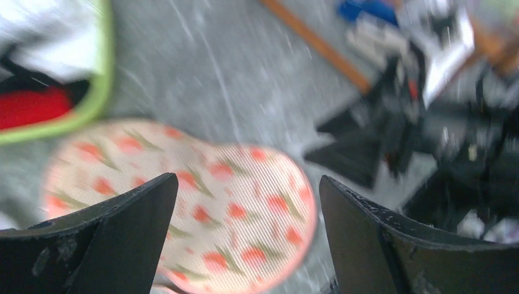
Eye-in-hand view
Input: The bag at (238, 209) on the left side of the tool? Answer yes or no.
Output: Yes.
Input: remaining TCP advance to the bag at (238, 209)? Answer in cm. Tell me briefly.
Output: 6.7 centimeters ahead.
